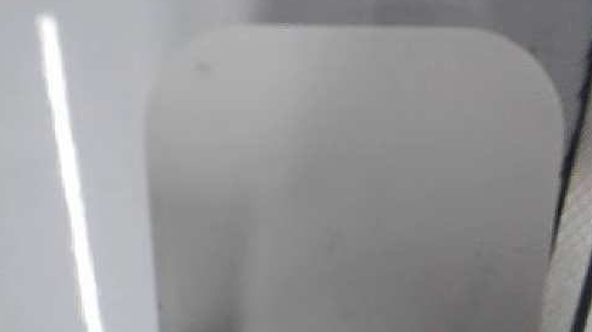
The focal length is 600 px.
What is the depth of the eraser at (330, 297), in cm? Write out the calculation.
Real size ≈ 6.2 cm
Edges: (158, 297), (541, 297)
Apparent size = 541 − 158 = 383 px
Depth = focal length × real size / apparent size = 600 × 6.2 / 383 = 9.7 cm
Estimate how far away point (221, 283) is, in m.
0.098
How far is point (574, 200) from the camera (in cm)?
15.2
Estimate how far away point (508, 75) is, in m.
0.088
